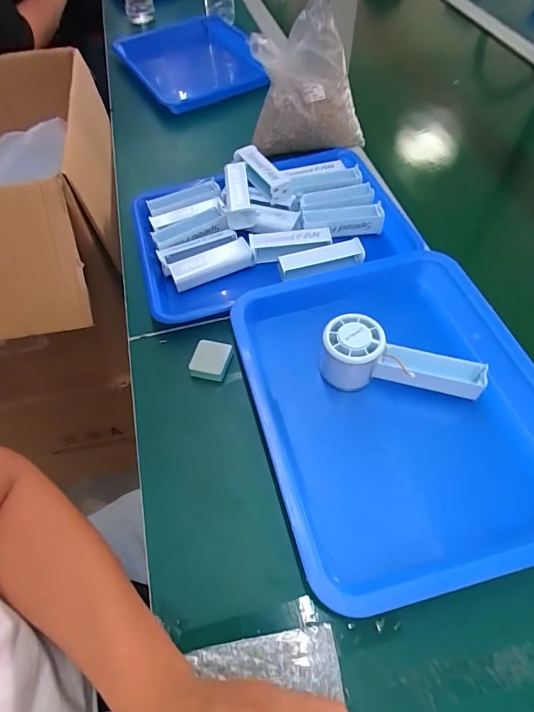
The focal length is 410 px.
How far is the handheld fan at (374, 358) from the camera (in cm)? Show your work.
Edge pixels: (320, 354), (487, 366)
Actual size ~ 16.0 cm
Apparent size = sqrt((487 - 320)**2 + (366 - 354)**2) = 167 px
Depth = focal length * actual size / apparent size = 410 * 16.0 / 167 = 39.3 cm
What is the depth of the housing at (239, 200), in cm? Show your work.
Edge pixels: (235, 162), (242, 230)
Actual size ~ 8.8 cm
Apparent size = sqrt((242 - 235)**2 + (230 - 162)**2) = 68 px
Depth = focal length * actual size / apparent size = 410 * 8.8 / 68 = 53.1 cm
